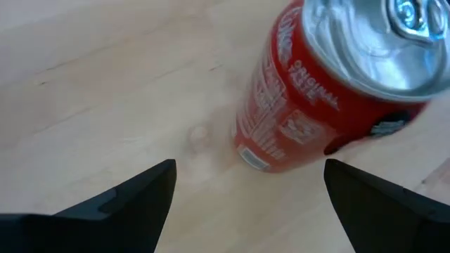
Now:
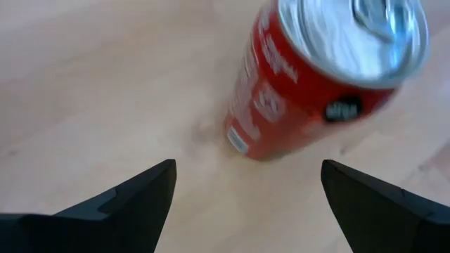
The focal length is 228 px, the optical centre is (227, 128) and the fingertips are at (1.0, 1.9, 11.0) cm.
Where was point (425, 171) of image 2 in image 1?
[429, 185]
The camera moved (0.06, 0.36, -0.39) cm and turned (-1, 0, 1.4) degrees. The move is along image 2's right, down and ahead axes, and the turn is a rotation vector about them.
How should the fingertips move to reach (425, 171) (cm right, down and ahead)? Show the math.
Match in image 1: (429, 185)
Lens distortion: small
Corrected for the turn = (429, 185) rotated by (1, 0, -1.4) degrees = (429, 176)
Disparity in y = 176 - 171 = 5 px, too small to triangulate
Depth ~ 20.7 cm
Right of the camera ~ 18.2 cm
Down from the camera ~ 4.0 cm
Offset = (right, down, depth) - fingertips = (18.2, 4.0, 20.7) - (1.0, 1.9, 11.0) = (17.2, 2.1, 9.7) cm
Would the fingertips close on that exact spot? no
